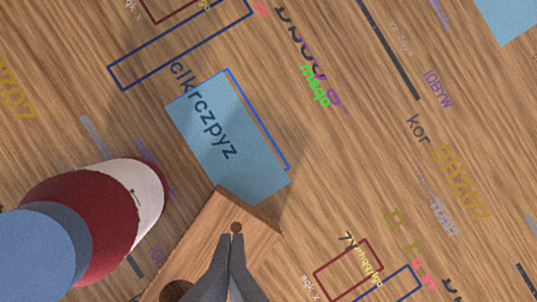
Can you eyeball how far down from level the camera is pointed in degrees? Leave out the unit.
85
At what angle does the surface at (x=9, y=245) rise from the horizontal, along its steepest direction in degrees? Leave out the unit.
0
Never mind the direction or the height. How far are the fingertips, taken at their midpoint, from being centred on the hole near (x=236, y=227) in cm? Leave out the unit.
0.5
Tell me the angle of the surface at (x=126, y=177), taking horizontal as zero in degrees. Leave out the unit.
90
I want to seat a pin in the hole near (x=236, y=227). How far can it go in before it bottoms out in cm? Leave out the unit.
0.4
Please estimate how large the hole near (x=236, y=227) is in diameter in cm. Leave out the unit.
0.6
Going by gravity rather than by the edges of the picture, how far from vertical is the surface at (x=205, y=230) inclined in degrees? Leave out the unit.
90
